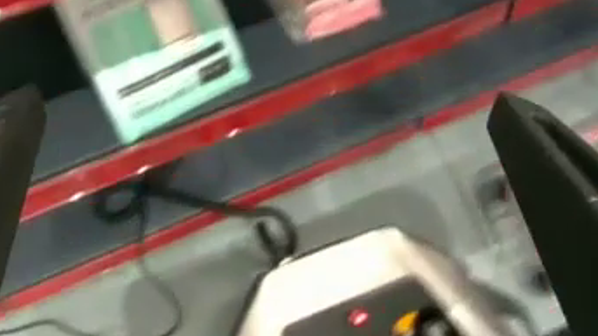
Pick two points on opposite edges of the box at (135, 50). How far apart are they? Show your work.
Actual span ≈ 17.1 cm
Edges: (89, 74), (221, 8)
Span in pixels = √((221 - 89)² + (74 - 8)²) = 148 px
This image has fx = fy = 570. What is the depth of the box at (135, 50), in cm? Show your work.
Distance = focal length · actual span / span in pixels = 570 · 17.1 / 148 = 65.9 cm
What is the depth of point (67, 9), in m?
0.612
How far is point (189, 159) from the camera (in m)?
1.051
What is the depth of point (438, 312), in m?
0.945
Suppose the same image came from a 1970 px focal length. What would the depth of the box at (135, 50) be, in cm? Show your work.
Distance = focal length · actual span / span in pixels = 1970 · 17.1 / 148 = 227.6 cm
